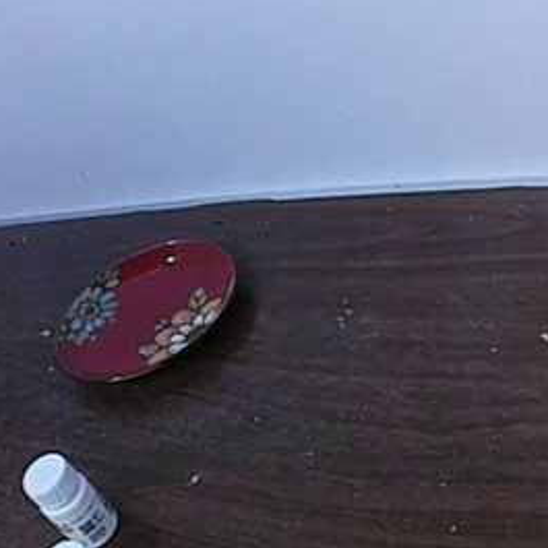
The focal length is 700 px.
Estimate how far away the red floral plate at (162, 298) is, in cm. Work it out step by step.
Actual span ≈ 15.6 cm
Opposite edges: (64, 371), (224, 251)
Span in pixels = sqrt((224 - 64)^2 + (371 - 251)^2) = 200 px
Distance from the camera = focal length * actual span / span in pixels = 700 * 15.6 / 200 = 54.6 cm
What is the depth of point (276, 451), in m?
0.40
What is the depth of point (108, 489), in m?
0.42
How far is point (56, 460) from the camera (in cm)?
36.7
